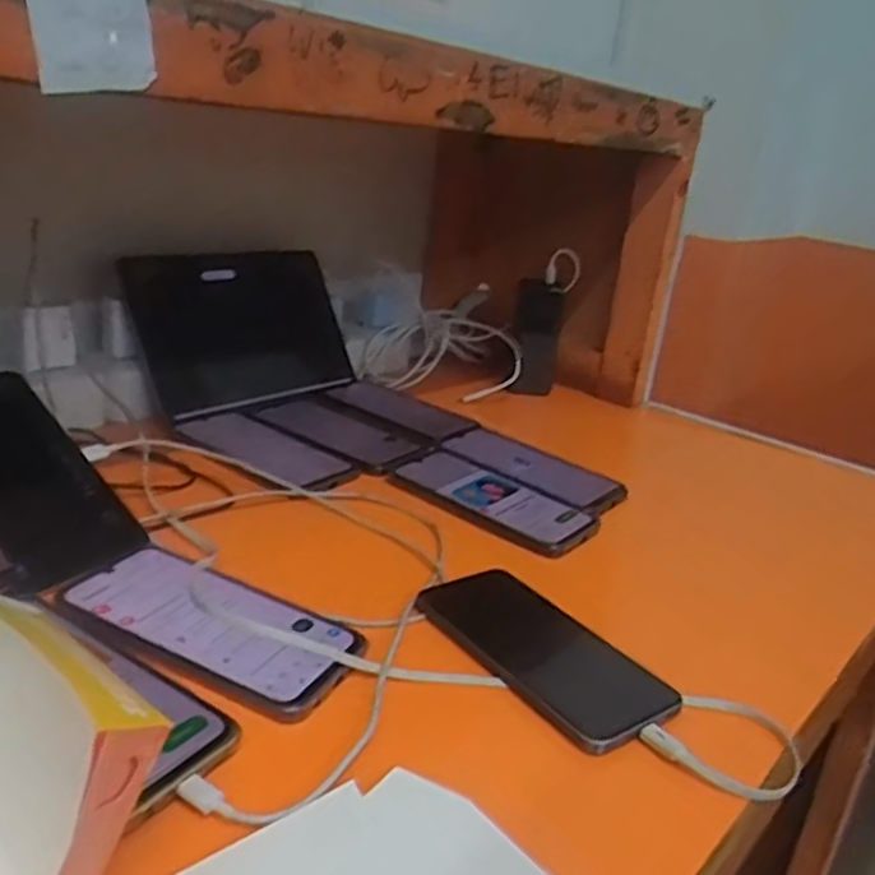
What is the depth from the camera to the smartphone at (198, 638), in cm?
48.1
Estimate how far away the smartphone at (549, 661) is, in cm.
50.2
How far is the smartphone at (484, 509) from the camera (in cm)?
69.6
